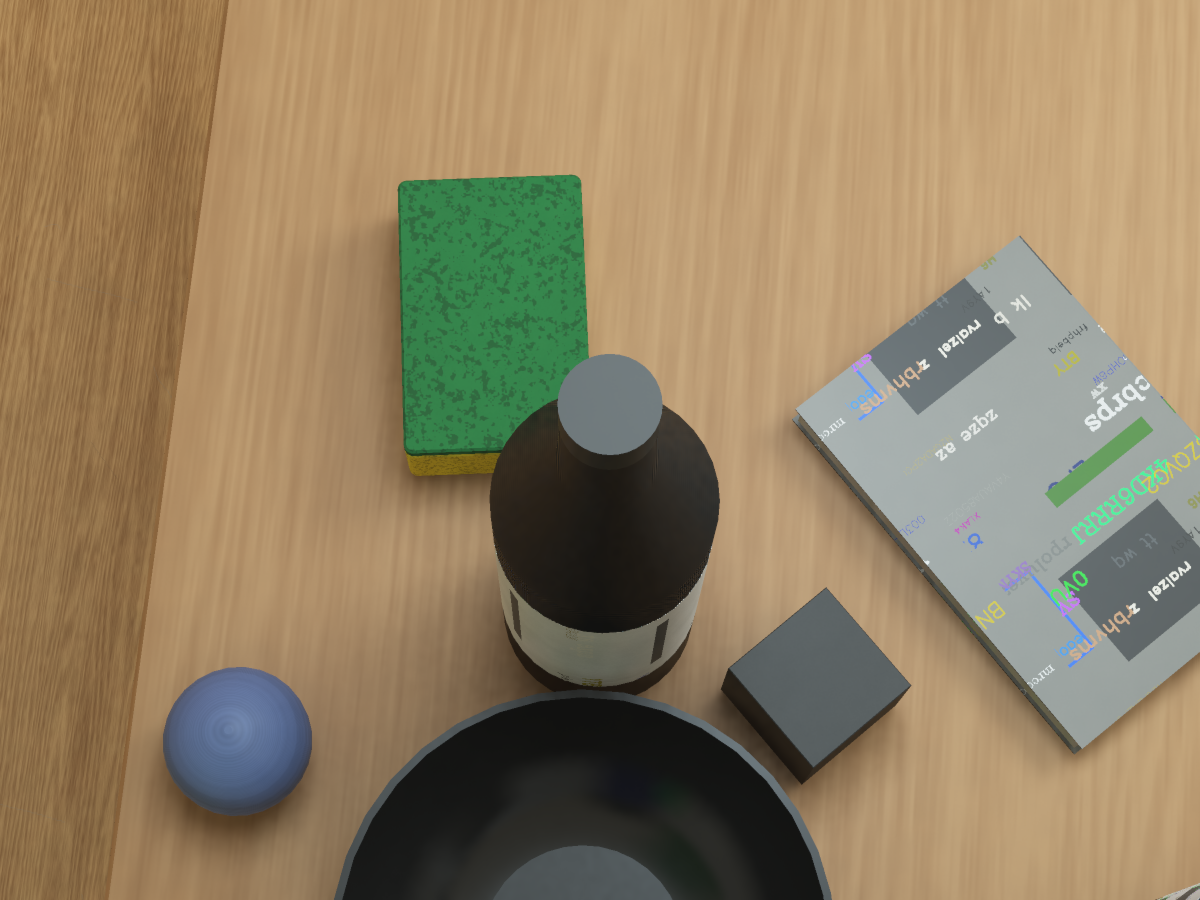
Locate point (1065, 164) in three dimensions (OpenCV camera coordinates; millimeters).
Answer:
(196, -120, 1058)

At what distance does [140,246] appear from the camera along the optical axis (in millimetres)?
1680

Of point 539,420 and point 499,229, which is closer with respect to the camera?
point 539,420

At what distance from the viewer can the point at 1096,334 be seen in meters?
1.022

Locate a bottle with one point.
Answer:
[602,531]

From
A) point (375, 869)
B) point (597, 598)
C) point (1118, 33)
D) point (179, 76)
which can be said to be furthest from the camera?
point (179, 76)

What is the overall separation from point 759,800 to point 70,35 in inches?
38.22

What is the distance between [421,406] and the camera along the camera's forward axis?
98.7cm

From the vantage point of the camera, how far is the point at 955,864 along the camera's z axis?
983mm

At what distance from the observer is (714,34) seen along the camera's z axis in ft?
3.515

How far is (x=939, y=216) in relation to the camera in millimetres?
1051

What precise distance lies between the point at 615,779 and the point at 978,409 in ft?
0.687

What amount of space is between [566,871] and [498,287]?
0.232 metres

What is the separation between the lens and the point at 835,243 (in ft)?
3.438

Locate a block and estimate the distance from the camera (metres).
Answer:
(814, 685), 0.950 metres

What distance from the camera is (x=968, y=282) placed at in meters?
1.027

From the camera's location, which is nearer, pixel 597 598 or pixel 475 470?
pixel 597 598

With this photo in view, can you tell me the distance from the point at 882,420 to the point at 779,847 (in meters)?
0.180

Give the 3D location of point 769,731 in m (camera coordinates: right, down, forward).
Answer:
(0.065, 0.109, 0.969)
